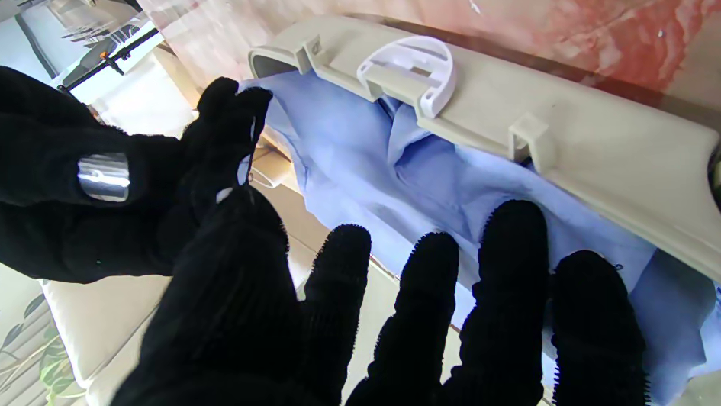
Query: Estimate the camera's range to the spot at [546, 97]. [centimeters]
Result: Somewhere near 12.9 cm.
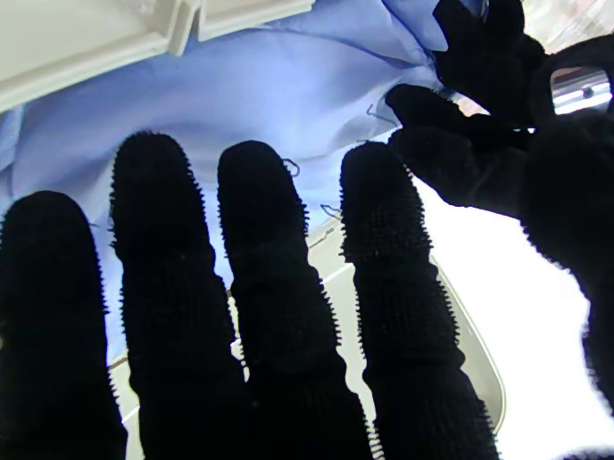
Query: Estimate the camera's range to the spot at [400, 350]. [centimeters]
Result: Somewhere near 10.2 cm.
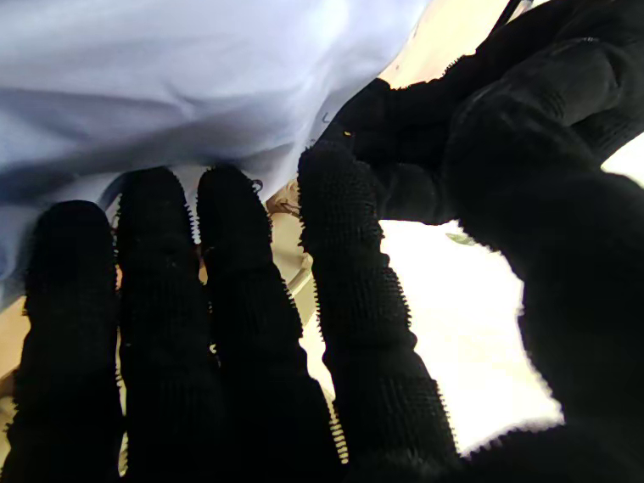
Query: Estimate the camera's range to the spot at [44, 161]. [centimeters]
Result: Somewhere near 9.6 cm.
